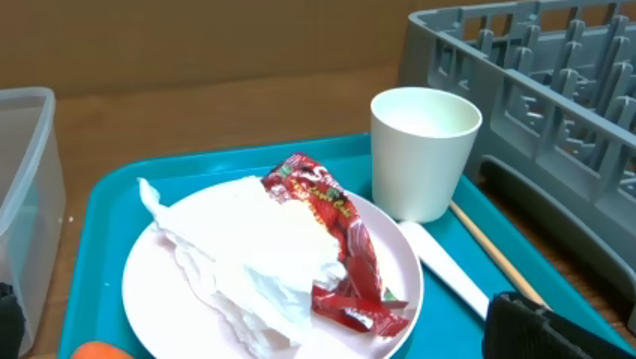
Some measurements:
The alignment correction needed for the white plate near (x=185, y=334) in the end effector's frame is 4.0 centimetres left and 15.6 centimetres down.
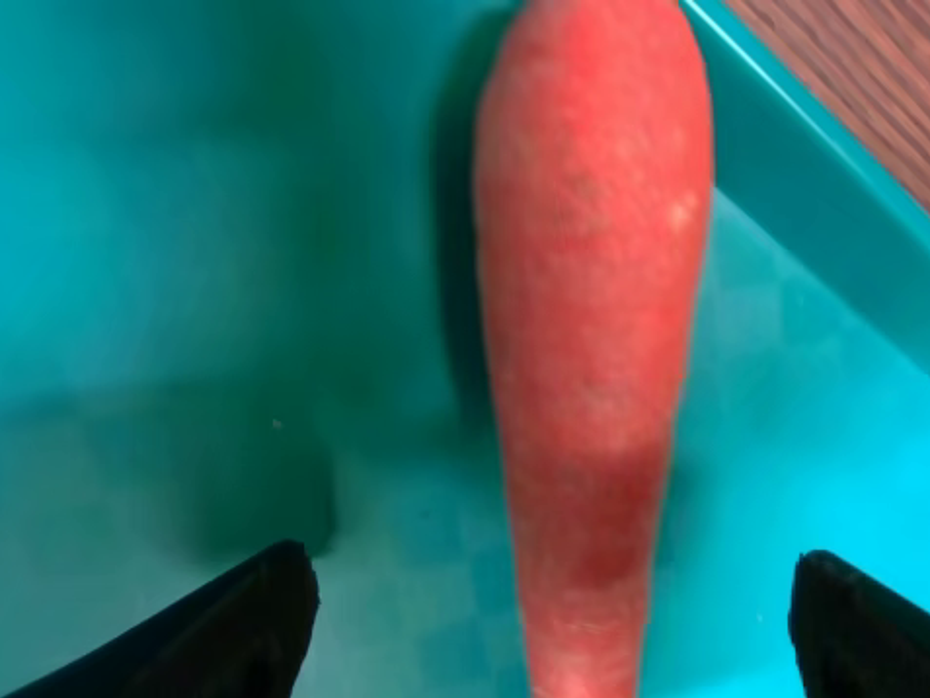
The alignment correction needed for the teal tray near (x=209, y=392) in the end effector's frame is 5.2 centimetres left and 2.4 centimetres up.
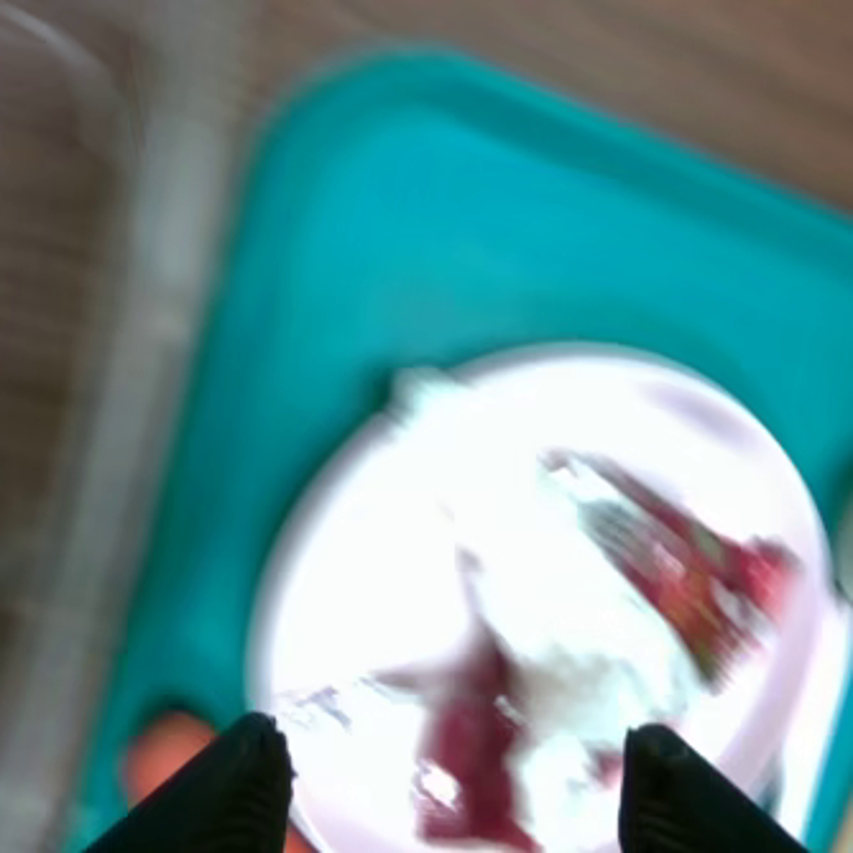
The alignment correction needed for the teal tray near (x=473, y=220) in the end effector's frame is 0.5 centimetres right and 2.9 centimetres up.
